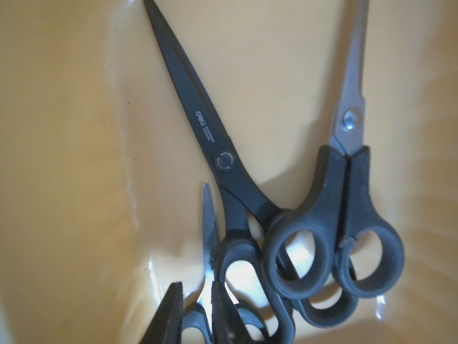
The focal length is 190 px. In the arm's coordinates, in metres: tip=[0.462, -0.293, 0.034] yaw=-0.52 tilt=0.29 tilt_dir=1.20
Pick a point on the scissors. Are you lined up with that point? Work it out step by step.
Scissors: at (197, 318)
Where the gripper would land: (201, 270)
Offset right in the image ~ -0.003 m
Offset up in the image ~ -0.026 m
Image right, in the arm's axes = (cos(yaw), sin(yaw)) = (cos(-0.52), sin(-0.52)) = (0.868, -0.497)
Image up, in the arm's axes = (-sin(yaw), cos(yaw)) = (0.497, 0.868)
Move = offset right * image right + offset up * image up = -0.003 * (0.868, -0.497) + (-0.026) * (0.497, 0.868) = (-0.016, -0.021) m
Goal = tip + move = (0.462, -0.293) + (-0.016, -0.021) = (0.446, -0.314) m
Distance to move = sqrt((-0.016)**2 + (-0.021)**2) = 0.026 m
Lined up (within 0.02 m)? 0.026 >= 0.02, so no
